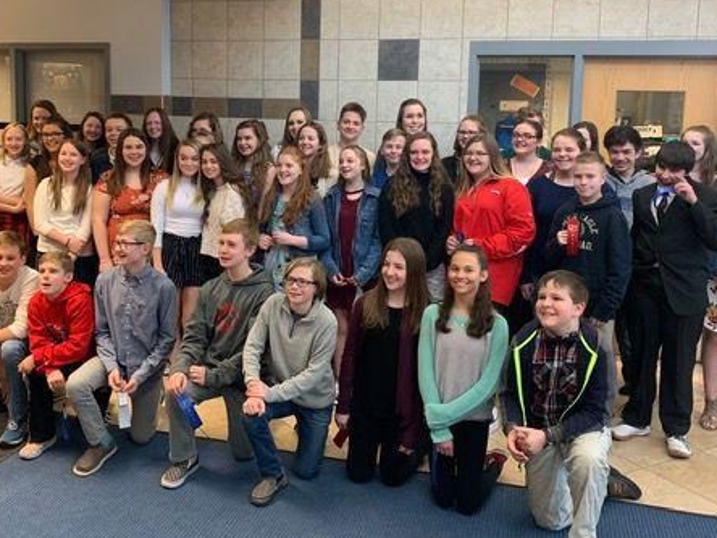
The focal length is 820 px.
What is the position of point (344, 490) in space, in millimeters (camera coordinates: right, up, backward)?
(-56, -886, -3293)

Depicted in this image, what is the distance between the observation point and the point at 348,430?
342 centimetres

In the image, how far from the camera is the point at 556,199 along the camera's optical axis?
3.91 m

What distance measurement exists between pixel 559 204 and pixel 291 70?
271 cm

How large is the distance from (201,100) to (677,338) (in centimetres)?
386

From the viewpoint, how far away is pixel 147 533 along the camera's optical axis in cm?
288

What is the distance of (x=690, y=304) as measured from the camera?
375 centimetres

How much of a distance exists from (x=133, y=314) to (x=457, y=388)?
1.43 metres

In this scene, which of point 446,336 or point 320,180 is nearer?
point 446,336

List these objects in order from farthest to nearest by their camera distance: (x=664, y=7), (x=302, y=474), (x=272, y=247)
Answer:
(x=664, y=7), (x=272, y=247), (x=302, y=474)

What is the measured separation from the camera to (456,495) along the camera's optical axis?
10.4 ft

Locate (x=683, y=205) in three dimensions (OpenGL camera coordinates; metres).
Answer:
(1.43, 0.28, -3.72)

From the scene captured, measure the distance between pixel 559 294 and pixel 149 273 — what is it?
1.75 meters

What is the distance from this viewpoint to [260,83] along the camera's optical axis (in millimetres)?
5991

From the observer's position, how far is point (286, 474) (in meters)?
3.41

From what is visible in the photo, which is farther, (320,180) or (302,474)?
(320,180)

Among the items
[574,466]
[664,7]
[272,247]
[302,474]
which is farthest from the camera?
[664,7]

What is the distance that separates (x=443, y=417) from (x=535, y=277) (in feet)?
3.65

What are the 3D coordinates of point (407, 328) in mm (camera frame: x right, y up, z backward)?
(197, -241, -3329)

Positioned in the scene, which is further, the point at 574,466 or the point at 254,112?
the point at 254,112

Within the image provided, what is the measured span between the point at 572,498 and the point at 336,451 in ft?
3.74

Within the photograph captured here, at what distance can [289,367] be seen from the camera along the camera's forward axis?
3.36m

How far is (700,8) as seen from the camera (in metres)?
5.20
